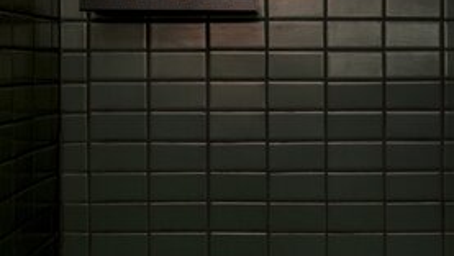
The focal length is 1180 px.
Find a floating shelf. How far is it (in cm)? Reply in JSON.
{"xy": [167, 9], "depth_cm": 219.1}
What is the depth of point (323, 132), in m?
2.335
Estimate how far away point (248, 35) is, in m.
2.332
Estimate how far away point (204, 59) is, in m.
2.329
